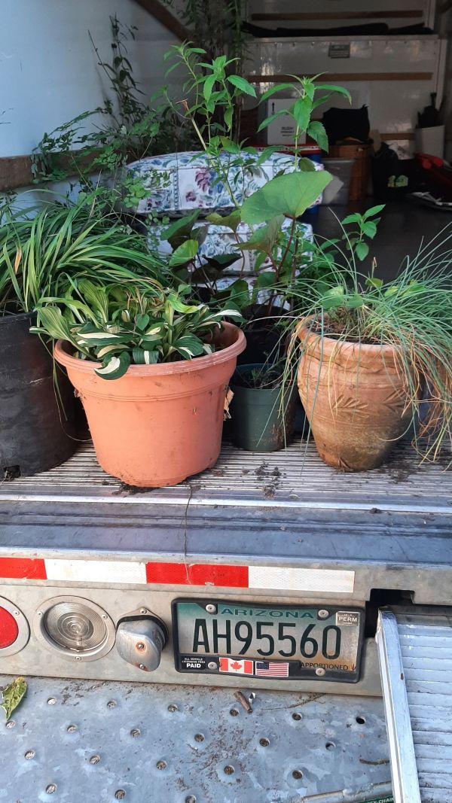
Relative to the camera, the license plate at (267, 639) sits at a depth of 4 feet.
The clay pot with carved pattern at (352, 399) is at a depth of 5 feet.
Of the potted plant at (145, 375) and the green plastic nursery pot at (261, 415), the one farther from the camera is the green plastic nursery pot.
